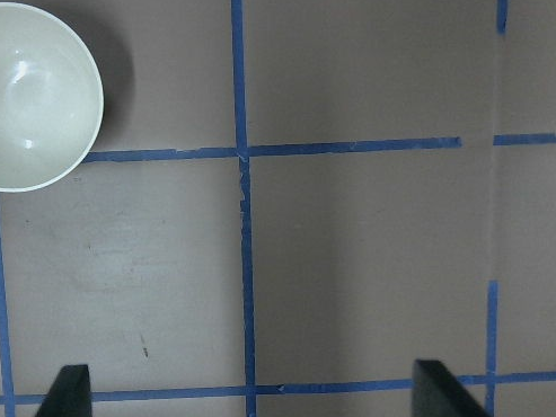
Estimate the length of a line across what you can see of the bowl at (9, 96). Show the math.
Actual size ≈ 15.5 cm
Edge pixels: (9, 2), (9, 191)
Apparent size = 191 − 2 = 189 px
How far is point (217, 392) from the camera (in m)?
0.541
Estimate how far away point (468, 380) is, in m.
0.542
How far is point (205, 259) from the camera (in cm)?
51.9
